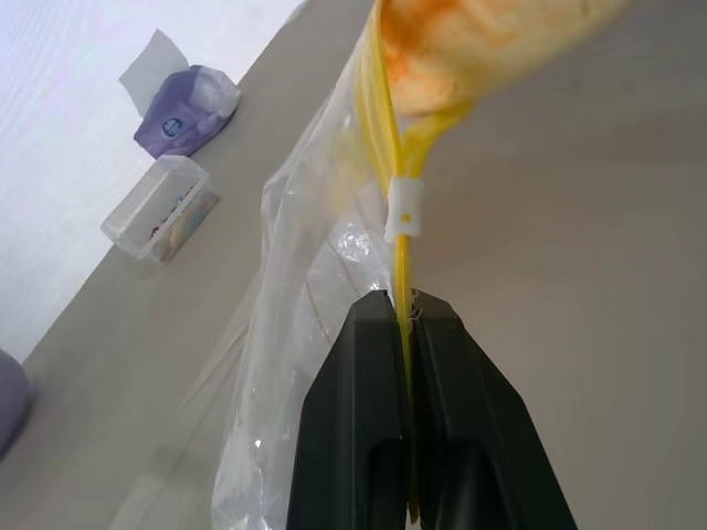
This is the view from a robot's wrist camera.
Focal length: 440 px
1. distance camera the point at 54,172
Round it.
From the lens, the point at 54,172 is about 71 centimetres away.
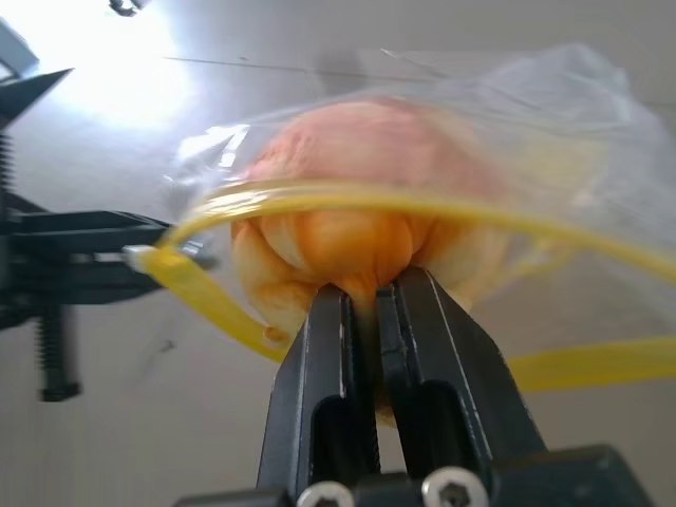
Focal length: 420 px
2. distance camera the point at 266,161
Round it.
From the lens, the point at 266,161 is about 10 centimetres away.
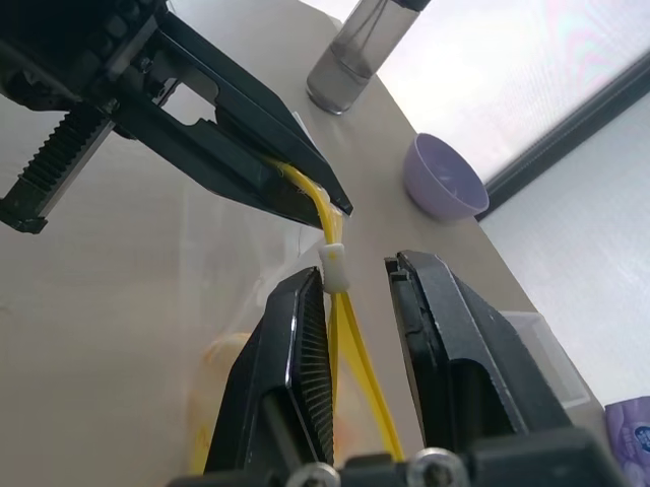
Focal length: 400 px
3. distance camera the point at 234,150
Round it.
From the lens, the point at 234,150 is about 11 centimetres away.
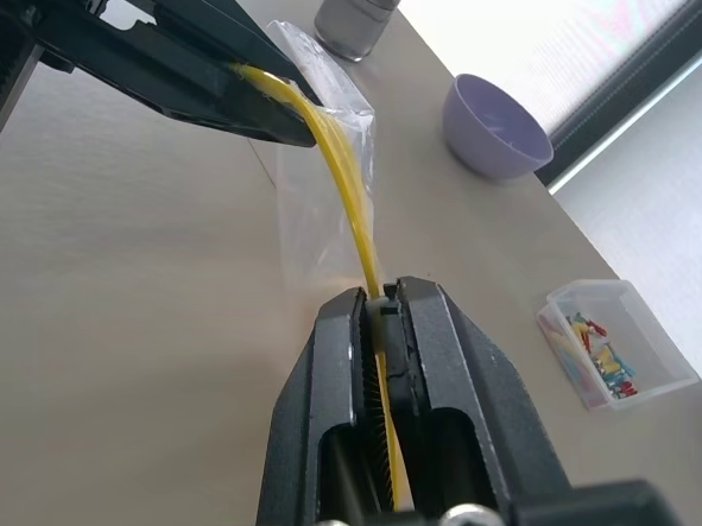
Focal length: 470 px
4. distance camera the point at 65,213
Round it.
From the lens, the point at 65,213 is about 23 centimetres away.
